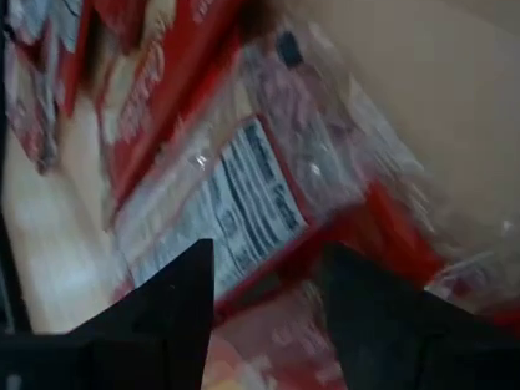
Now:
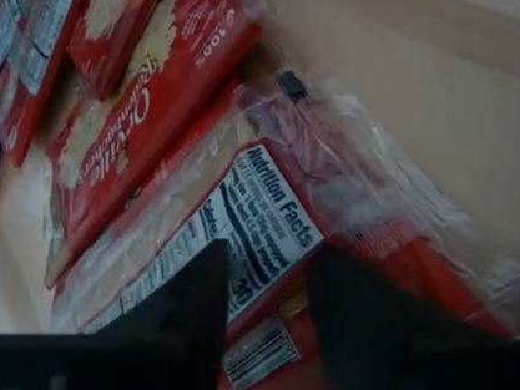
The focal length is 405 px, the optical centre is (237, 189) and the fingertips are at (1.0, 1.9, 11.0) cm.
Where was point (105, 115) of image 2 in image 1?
[131, 71]
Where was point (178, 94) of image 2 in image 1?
[185, 52]
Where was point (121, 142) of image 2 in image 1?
[145, 99]
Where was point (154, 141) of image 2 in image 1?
[169, 99]
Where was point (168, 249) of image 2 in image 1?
[187, 210]
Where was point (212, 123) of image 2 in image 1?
[216, 88]
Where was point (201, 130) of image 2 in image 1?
[208, 92]
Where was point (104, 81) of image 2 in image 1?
[125, 36]
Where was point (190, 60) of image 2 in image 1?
[191, 17]
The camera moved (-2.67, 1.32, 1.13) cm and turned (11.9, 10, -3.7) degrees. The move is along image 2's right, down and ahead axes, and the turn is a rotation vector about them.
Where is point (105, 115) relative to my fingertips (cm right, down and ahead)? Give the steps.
In image 1: (131, 71)
Lens distortion: small
Corrected for the turn = (131, 71) rotated by (-11.9, -10, 3.7) degrees = (63, 145)
Parallax in x = 63 − 105 = -42 px
Pixels from centre = 63 − 237 = -174 px
Depth = (focal length × move right − pixels from centre × move ahead) / parallax = (405 × (-2.67) − (-174) × 1.13) / (-42) = (-1081.35 − (-196.62)) / (-42) = -884.73 / (-42) = 21.1 cm
Right of the camera = (x − centre x) × depth / focal length = (105 − 237) × 21.1 / 405 = -6.9 cm
Down from the camera = (y − centre y) × depth / focal length = (115 − 189) × 21.1 / 405 = -3.9 cm
Offset = (right, down, depth) − fingertips = (-6.9, -3.9, 21.1) − (1.0, 1.9, 11.0) = (-7.9, -5.8, 10.1) cm
Between the fingers? no
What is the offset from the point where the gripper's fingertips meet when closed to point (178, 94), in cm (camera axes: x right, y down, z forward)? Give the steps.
In image 1: (185, 52)
Lens distortion: small
Corrected for the turn = (185, 52) rotated by (-11.9, -10, 3.7) degrees = (121, 132)
Parallax in x = 121 − 178 = -57 px
Pixels from centre = 121 − 237 = -116 px
Depth = (focal length × move right − pixels from centre × move ahead) / parallax = (405 × (-2.67) − (-116) × 1.13) / (-57) = (-1081.35 − (-131.08)) / (-57) = -950.27 / (-57) = 16.7 cm
Right of the camera = (x − centre x) × depth / focal length = (178 − 237) × 16.7 / 405 = -2.4 cm
Down from the camera = (y − centre y) × depth / focal length = (94 − 189) × 16.7 / 405 = -3.9 cm
Offset = (right, down, depth) − fingertips = (-2.4, -3.9, 16.7) − (1.0, 1.9, 11.0) = (-3.4, -5.8, 5.7) cm
Between the fingers? no
